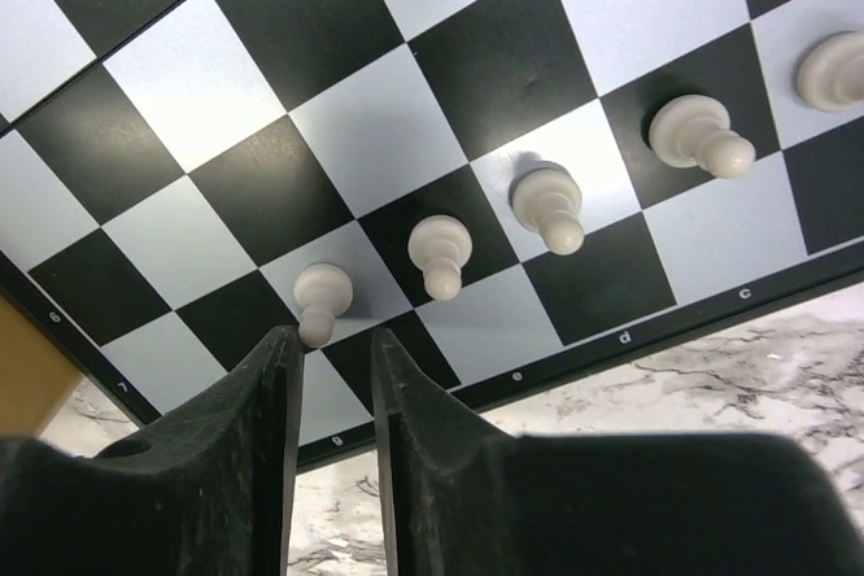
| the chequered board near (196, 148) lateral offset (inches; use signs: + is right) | -1.3 |
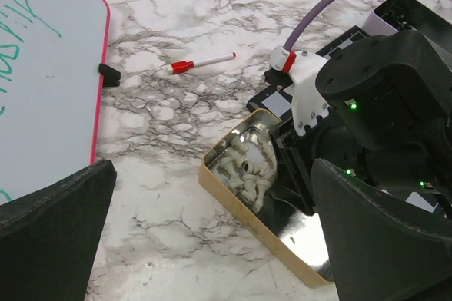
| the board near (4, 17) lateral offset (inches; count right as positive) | -8.7 |
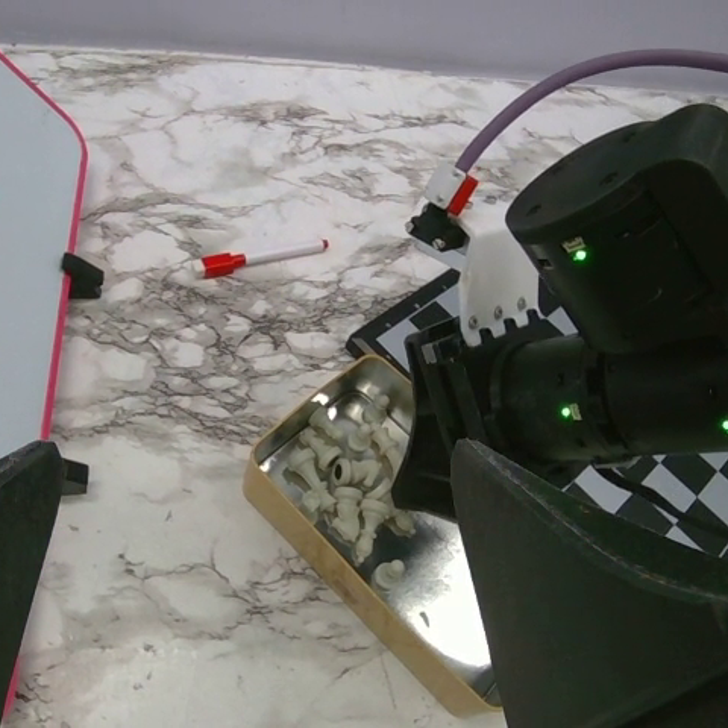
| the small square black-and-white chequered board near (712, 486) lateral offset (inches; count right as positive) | 11.9 |
